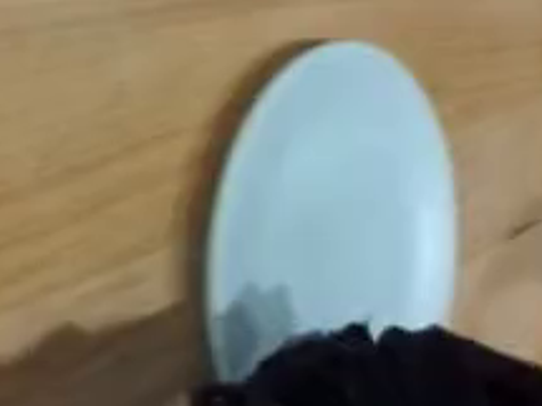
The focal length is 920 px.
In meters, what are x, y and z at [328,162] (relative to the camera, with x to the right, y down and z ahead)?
(0.014, -0.010, 0.241)

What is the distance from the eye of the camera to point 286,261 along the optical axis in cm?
23.0

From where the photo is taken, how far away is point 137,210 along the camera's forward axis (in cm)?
19.1

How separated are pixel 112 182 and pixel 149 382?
4.5cm

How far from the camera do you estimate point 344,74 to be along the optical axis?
0.790 ft

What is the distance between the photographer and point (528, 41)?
0.352 meters

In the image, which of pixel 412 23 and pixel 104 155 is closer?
pixel 104 155

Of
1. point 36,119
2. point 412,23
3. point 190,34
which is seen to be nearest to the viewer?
point 36,119

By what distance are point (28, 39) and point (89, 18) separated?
1.6 cm

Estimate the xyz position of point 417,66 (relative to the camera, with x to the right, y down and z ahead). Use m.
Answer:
(0.043, -0.040, 0.286)

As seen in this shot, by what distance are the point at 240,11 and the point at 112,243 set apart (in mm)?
66

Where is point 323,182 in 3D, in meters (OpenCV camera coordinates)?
(0.013, -0.005, 0.241)

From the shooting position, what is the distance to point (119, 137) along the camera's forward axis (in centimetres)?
18.6

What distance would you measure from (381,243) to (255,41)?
75 millimetres

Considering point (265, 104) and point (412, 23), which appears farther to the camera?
point (412, 23)

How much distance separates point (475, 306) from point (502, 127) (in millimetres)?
64

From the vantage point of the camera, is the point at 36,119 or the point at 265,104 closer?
the point at 36,119

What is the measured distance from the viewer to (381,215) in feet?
0.870

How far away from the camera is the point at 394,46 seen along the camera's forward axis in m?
0.275

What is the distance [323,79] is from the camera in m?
0.235

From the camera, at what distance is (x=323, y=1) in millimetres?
245

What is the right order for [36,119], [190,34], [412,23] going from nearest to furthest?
[36,119]
[190,34]
[412,23]
